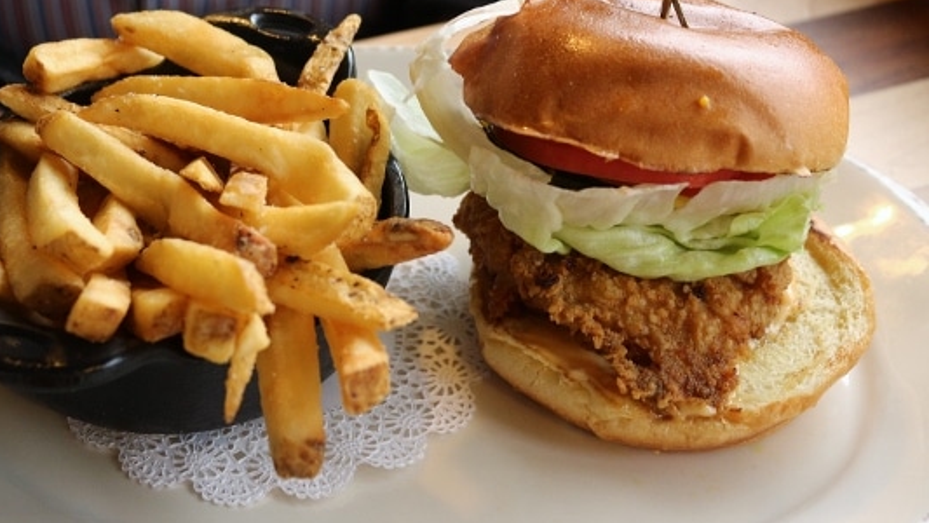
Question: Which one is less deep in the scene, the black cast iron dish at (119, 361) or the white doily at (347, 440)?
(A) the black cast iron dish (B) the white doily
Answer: (A)

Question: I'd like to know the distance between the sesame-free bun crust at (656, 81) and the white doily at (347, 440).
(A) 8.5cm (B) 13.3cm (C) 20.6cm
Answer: (B)

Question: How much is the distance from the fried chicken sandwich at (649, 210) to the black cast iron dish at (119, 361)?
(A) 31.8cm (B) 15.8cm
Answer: (B)

